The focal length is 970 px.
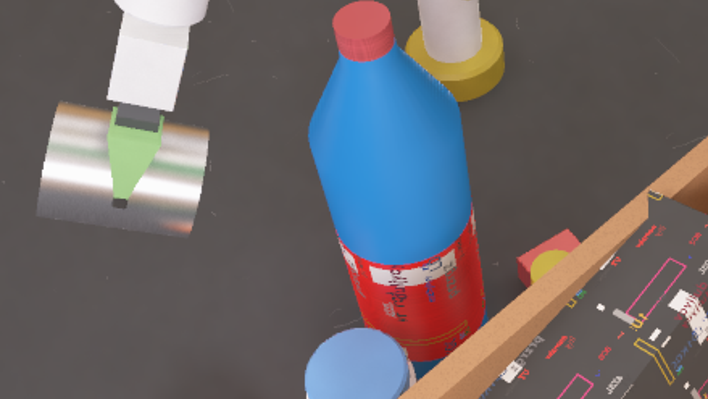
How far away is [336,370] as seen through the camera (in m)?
0.616

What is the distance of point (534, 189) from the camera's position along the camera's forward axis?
31.71 inches

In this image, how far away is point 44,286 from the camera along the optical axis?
2.735 feet

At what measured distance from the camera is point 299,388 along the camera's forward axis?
730 mm

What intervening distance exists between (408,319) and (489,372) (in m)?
0.161

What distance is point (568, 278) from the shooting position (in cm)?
48.6

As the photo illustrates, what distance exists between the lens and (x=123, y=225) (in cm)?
60.2

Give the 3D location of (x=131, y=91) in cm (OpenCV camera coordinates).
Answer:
(-11.8, -5.8, 53.6)

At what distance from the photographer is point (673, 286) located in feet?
1.535

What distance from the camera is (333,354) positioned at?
24.54 inches

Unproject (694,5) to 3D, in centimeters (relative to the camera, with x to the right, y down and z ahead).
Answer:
(33.2, -18.9, 91.3)

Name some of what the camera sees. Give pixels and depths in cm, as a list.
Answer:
- box [626,383]: 45.0 cm
- bottle [399,191]: 53.8 cm
- mug [91,181]: 57.8 cm
